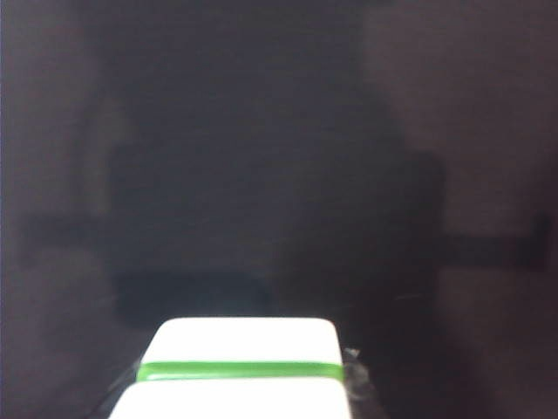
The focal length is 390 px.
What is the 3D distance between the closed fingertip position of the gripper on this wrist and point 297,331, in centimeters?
1.5

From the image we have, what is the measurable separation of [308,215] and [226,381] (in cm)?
7.1

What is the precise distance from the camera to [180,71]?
138 mm

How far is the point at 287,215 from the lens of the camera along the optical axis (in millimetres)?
142

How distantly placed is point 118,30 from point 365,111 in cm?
9.0

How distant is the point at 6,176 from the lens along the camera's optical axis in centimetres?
14.8

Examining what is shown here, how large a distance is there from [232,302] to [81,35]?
10.9cm

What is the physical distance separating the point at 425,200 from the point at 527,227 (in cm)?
3.6

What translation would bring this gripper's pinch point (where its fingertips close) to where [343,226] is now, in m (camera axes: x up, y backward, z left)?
(0.032, -0.046, -0.029)

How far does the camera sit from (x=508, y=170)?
134 millimetres

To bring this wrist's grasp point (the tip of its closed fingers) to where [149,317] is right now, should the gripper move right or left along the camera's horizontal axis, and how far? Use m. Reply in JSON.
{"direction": "left", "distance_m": 0.043}

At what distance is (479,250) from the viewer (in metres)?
0.139

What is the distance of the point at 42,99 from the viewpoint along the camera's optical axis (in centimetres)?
14.3

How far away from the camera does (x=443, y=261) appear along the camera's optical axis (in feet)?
0.459

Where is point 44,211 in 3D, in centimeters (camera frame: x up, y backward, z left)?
(0.0, -14.8, 9.0)

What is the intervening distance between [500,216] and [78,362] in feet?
0.546

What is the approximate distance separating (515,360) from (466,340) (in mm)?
19

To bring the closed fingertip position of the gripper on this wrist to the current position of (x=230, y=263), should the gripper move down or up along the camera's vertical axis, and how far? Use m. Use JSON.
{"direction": "up", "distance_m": 0.019}

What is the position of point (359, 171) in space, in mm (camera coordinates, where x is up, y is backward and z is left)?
(14, -138, -26)

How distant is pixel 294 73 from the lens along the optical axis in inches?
5.33

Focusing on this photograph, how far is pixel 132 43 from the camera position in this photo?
0.138 meters

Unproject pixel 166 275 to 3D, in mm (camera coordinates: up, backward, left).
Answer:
(-24, -148, 45)
